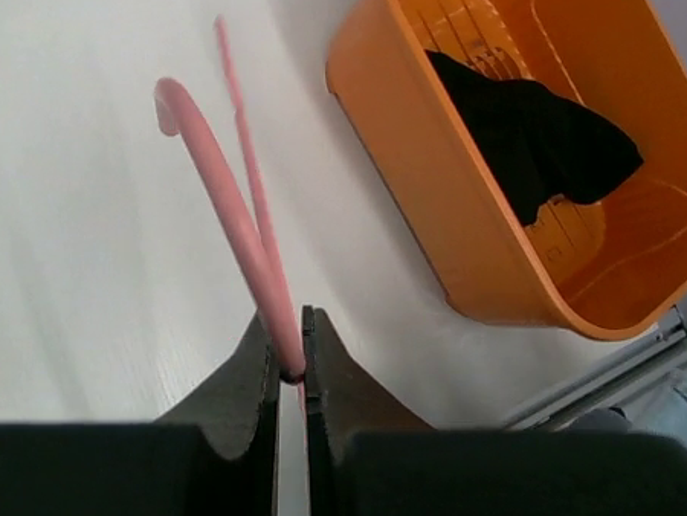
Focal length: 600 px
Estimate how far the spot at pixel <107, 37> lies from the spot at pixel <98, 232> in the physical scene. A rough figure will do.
177 millimetres
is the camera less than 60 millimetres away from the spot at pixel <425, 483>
yep
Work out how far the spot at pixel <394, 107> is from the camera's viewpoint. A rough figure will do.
510 millimetres
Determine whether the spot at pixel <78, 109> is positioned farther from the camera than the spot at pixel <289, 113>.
nope
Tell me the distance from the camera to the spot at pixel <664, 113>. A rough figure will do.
606 millimetres
